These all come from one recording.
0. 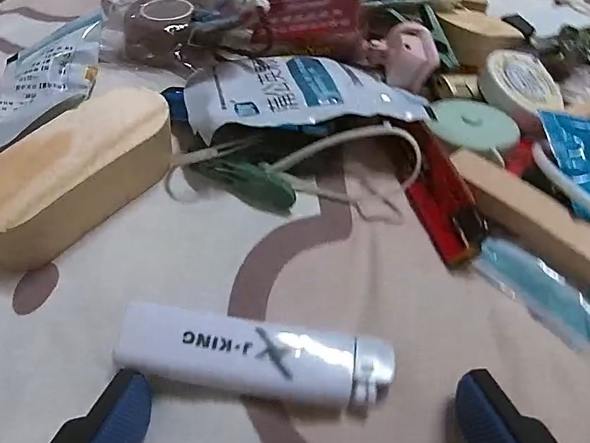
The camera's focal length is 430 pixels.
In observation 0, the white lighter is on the left.
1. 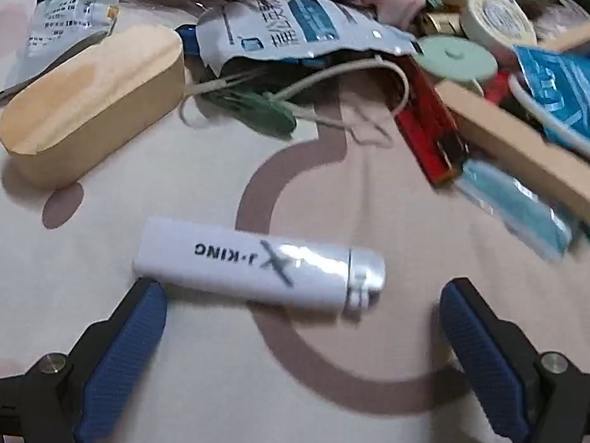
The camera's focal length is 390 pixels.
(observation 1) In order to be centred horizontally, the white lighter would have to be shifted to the right.
